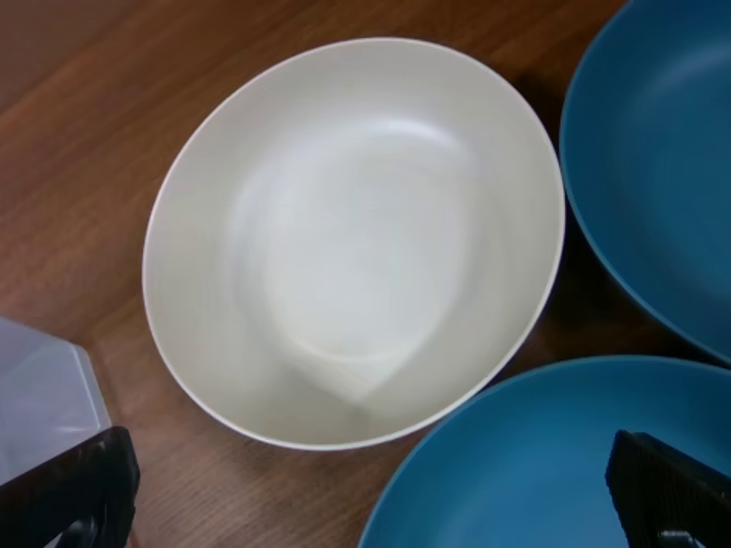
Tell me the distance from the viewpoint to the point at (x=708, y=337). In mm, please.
Approx. 190 millimetres.
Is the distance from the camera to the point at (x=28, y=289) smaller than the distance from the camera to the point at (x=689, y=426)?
No.
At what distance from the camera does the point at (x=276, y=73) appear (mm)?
Approx. 274 millimetres.
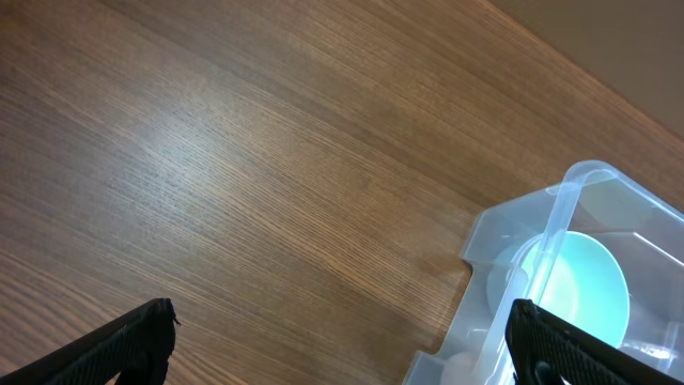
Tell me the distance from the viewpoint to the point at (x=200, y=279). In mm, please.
Approx. 310 millimetres.
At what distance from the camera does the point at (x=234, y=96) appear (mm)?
Approx. 343 millimetres.
